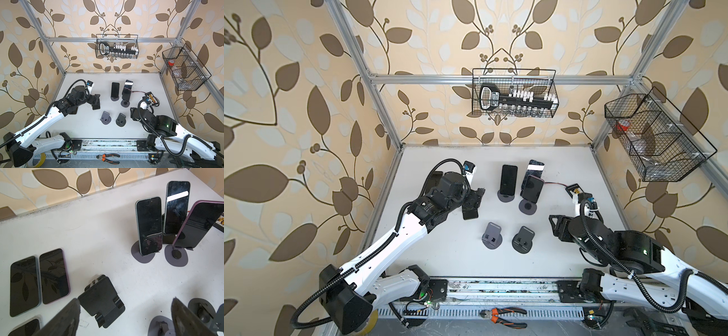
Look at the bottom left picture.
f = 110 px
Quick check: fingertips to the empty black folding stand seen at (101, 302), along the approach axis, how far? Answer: 9.1 centimetres.
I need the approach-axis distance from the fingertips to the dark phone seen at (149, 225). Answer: 21.7 centimetres.
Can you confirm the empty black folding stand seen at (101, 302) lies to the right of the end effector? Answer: No.
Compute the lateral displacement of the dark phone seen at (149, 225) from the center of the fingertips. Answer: 6.2 centimetres right.
